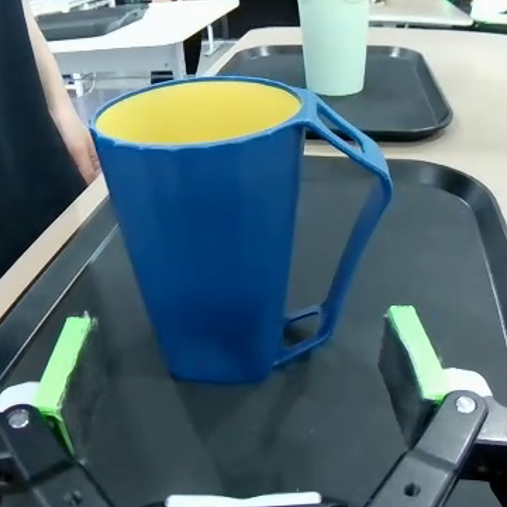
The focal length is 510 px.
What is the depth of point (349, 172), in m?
0.374
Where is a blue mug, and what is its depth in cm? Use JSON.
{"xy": [221, 227], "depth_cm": 16.3}
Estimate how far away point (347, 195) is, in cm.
34.7
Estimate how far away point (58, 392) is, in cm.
9.9
